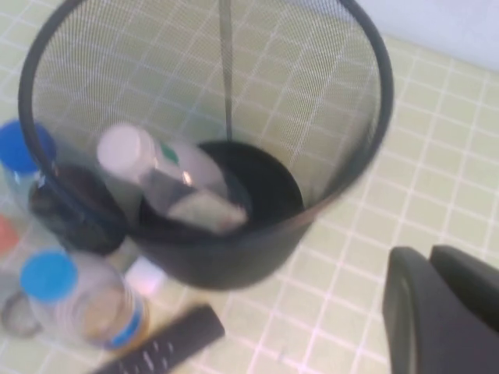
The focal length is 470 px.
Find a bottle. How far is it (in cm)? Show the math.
Pixel: (82, 300)
Edges: (73, 341), (95, 256)
Span in pixels = sqrt((95 - 73)^2 + (341 - 256)^2) = 88 px
Actual span ≈ 7.0 cm
Depth = focal length * actual span / span in pixels = 470 * 7.0 / 88 = 37.4 cm
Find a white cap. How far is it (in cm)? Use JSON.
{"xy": [136, 152], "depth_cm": 36.5}
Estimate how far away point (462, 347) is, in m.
0.07
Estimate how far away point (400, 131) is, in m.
0.60
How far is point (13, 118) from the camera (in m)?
0.60
